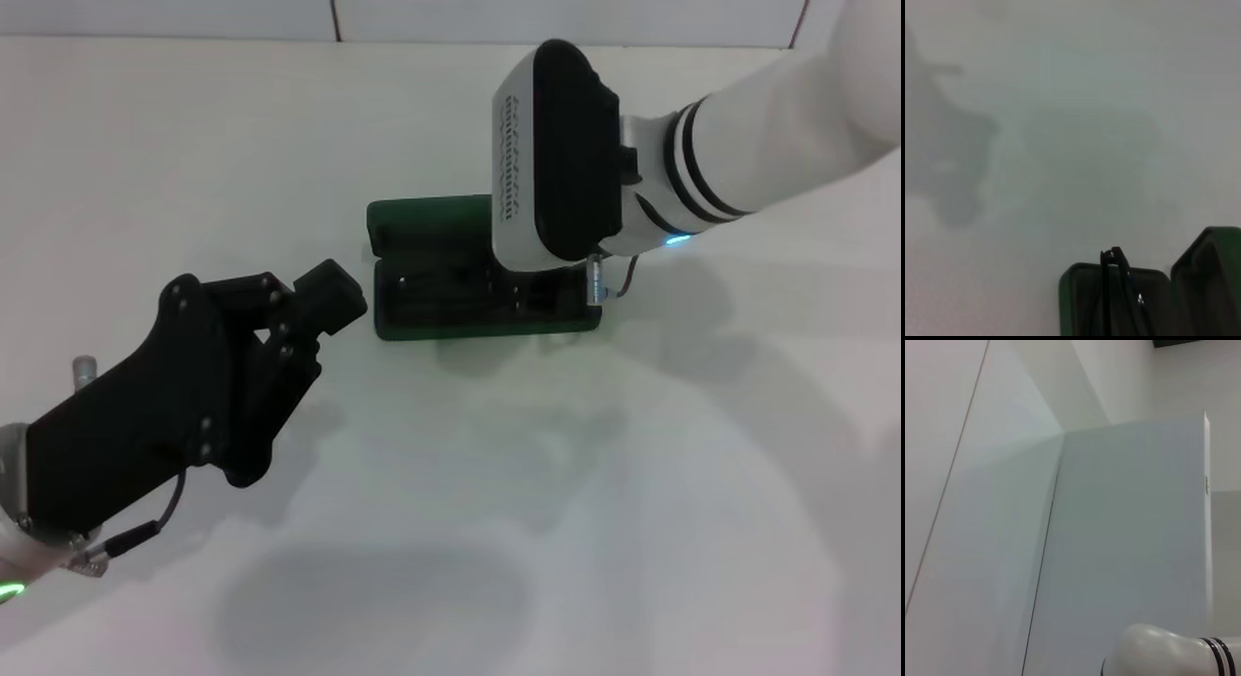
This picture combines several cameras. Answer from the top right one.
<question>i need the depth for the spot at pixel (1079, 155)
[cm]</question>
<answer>28.0 cm</answer>
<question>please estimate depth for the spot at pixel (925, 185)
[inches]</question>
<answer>9.1 in</answer>
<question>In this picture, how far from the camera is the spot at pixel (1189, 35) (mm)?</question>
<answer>406 mm</answer>
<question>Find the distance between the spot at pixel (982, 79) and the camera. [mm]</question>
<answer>281 mm</answer>
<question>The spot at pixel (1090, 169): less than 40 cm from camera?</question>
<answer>Yes</answer>
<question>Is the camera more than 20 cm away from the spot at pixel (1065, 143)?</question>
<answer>Yes</answer>
